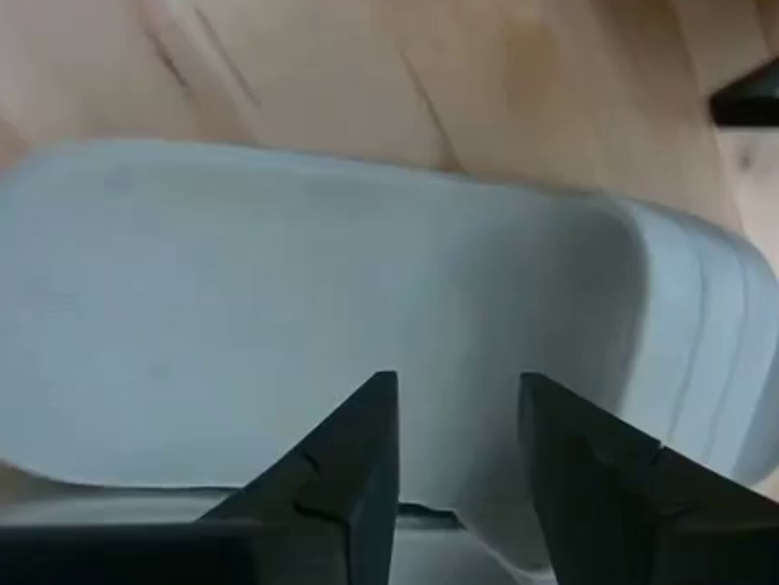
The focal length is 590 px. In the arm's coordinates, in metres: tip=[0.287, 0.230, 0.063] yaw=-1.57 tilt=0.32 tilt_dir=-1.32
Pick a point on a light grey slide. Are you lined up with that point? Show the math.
Light grey slide: at (194, 282)
Spot straight below the gripper: (398, 315)
Offset right in the picture ≈ -0.050 m
Offset up in the picture ≈ 0.013 m
Picture right, in the arm's axes = (cos(yaw), sin(yaw)) = (cos(-1.57), sin(-1.57)) = (0.001, -1.000)
Picture up, in the arm's axes = (-sin(yaw), cos(yaw)) = (1.000, 0.001)
Move = offset right * picture right + offset up * picture up = -0.050 * (0.001, -1.000) + 0.013 * (1.000, 0.001) = (0.013, 0.050) m
Target = tip + move = (0.287, 0.230) + (0.013, 0.050) = (0.300, 0.280) m
Length of the move = sqrt(0.013^2 + 0.050^2) = 0.052 m
Lined up (within 0.02 m)? 0.052 >= 0.02, so no
